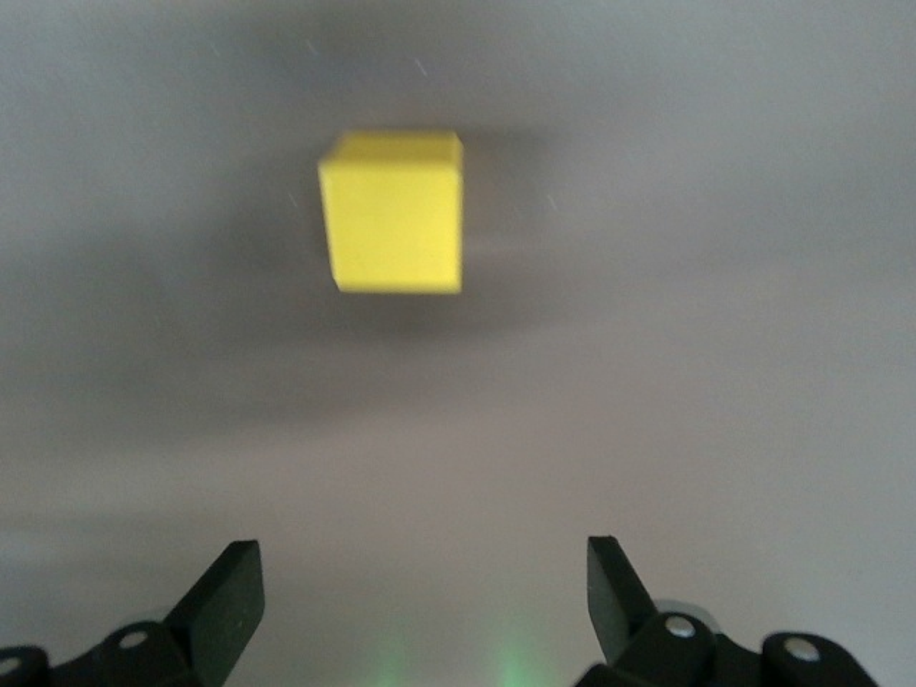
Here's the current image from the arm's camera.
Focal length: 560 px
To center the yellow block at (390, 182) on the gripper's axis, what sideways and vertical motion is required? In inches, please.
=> left by 0.6, up by 4.5
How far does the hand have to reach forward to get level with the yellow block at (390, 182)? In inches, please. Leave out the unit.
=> 2.2
